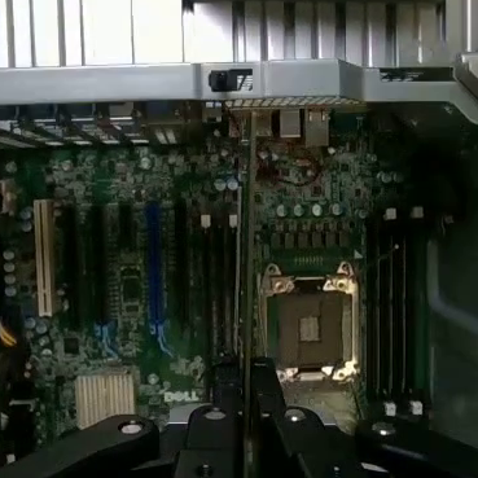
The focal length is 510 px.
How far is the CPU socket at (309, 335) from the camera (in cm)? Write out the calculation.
Physical size ≈ 8.0 cm
Edge pixels: (309, 276), (309, 380)
Size in pixels = 380 − 276 = 104 px
Depth = focal length × physical size / size in pixels = 510 × 8.0 / 104 = 39.2 cm
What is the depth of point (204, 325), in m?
0.388
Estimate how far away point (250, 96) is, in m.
0.232
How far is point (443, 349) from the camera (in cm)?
36.7
